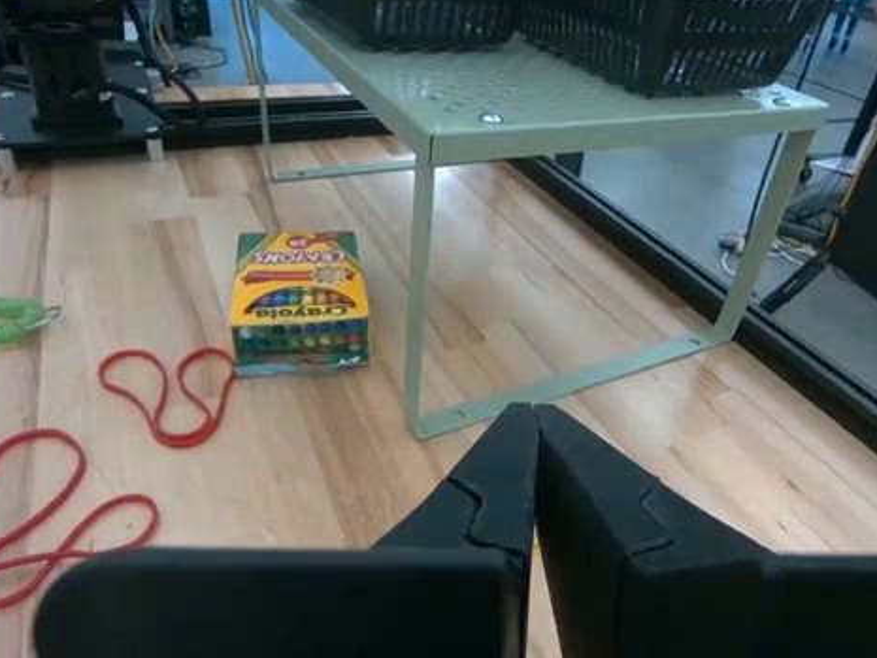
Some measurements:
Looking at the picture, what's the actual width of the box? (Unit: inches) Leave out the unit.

2.8

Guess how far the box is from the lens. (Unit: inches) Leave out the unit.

13.1

